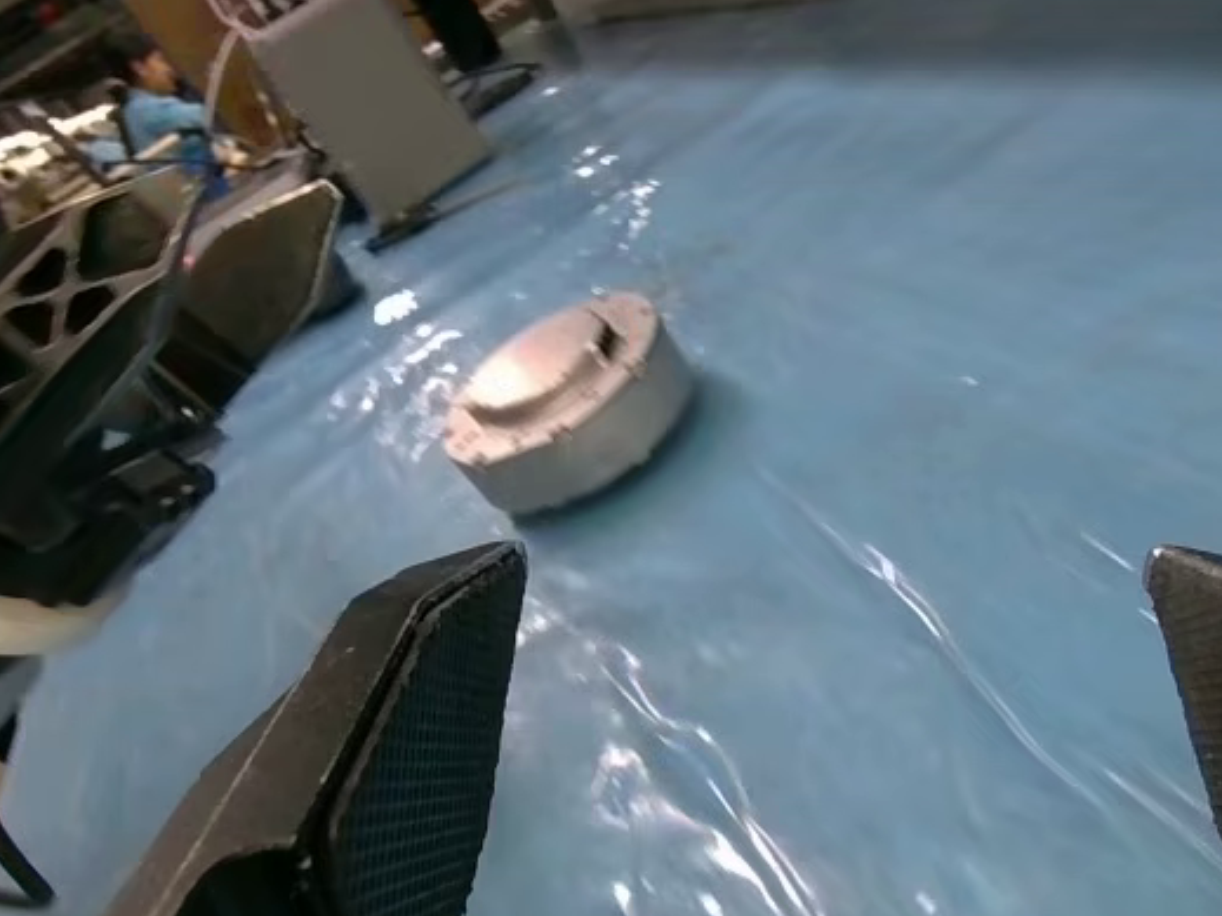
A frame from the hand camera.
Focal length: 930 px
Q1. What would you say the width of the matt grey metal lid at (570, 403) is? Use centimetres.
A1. 9 cm

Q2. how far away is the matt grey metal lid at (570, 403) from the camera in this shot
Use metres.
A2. 0.32 m

